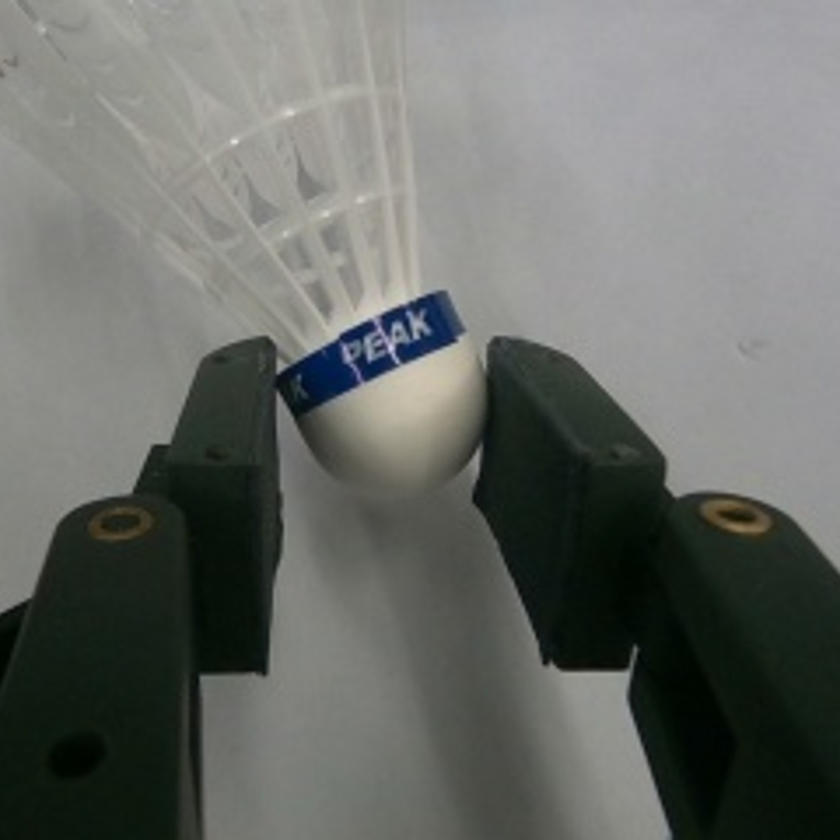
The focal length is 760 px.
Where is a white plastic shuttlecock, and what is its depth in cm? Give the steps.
Position in the image: (211, 110)
Edge pixels: (182, 268), (401, 56)
Size in the image = sqrt((401 - 182)^2 + (268 - 56)^2) = 305 px
Real size: about 4.0 cm
Depth = focal length * real size / size in the image = 760 * 4.0 / 305 = 10.0 cm
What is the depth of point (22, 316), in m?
0.133
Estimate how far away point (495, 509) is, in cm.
9.7
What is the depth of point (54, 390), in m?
0.128
